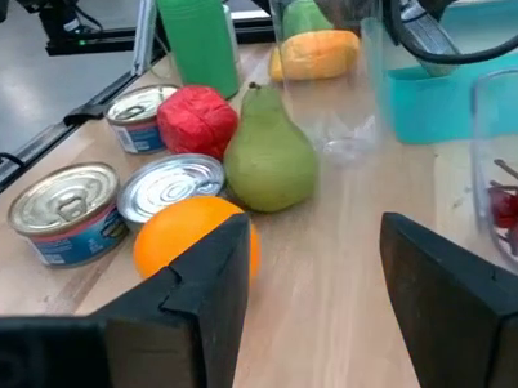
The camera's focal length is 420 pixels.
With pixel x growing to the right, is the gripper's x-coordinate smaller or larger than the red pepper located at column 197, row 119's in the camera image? Larger.
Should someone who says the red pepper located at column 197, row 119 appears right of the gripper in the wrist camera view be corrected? Yes.
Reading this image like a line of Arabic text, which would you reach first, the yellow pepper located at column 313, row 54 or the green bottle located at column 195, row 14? The yellow pepper.
